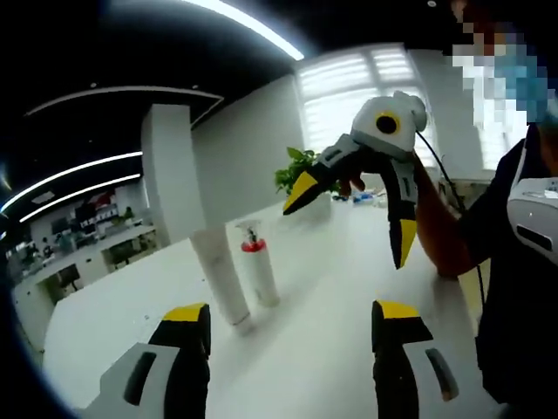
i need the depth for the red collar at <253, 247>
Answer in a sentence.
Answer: The camera is separated from the red collar at <253, 247> by 31.2 centimeters.
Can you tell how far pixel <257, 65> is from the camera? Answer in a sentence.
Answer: Looking through the camera, pixel <257, 65> is about 206.0 centimeters away.
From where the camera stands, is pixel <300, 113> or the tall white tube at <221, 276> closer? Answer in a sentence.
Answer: For pixel <300, 113> versus the tall white tube at <221, 276>, closer to the camera is the tall white tube at <221, 276>.
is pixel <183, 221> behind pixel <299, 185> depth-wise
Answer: yes
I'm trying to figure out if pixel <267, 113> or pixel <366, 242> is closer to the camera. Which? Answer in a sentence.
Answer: Between pixel <267, 113> and pixel <366, 242>, the one more in the foreground is pixel <366, 242>.
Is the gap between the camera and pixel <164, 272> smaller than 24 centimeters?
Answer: no
